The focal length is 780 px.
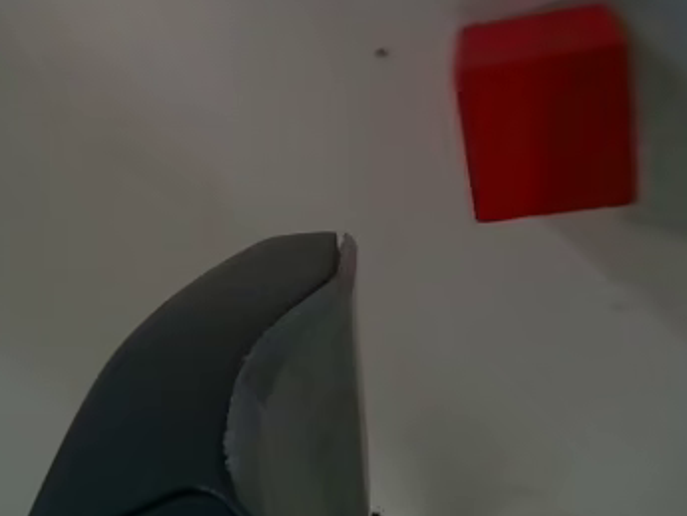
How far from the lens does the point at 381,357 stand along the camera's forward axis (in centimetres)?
28.0

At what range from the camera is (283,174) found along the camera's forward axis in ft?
0.82

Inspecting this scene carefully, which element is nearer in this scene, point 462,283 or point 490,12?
point 490,12

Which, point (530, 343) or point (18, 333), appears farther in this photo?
point (18, 333)

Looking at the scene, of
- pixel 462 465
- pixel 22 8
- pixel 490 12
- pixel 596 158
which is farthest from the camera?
pixel 462 465

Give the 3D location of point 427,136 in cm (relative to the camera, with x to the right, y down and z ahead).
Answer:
(2.5, -3.6, 23.7)

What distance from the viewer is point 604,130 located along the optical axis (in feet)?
0.62

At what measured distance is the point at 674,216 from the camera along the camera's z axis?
23.7 centimetres

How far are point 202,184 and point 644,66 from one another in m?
0.14

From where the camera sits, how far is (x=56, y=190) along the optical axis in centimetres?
26.7

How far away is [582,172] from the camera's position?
0.641ft

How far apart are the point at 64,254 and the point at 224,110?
0.279 ft

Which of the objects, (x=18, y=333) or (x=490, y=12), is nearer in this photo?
(x=490, y=12)

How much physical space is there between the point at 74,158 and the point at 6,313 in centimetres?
7.8

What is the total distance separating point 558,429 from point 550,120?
0.14m

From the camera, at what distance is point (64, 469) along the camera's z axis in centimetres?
7.7

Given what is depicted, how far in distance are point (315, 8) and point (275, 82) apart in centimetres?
2.5

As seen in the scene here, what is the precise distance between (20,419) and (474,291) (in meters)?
0.20

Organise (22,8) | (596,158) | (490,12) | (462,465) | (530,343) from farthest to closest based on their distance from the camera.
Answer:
(462,465), (530,343), (22,8), (490,12), (596,158)

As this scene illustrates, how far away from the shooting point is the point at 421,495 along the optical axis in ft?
1.02

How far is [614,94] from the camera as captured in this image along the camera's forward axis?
186mm

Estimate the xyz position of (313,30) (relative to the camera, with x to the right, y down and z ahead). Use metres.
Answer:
(-0.008, -0.064, 0.227)

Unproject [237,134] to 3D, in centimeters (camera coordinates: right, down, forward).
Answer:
(-3.3, -3.8, 24.6)
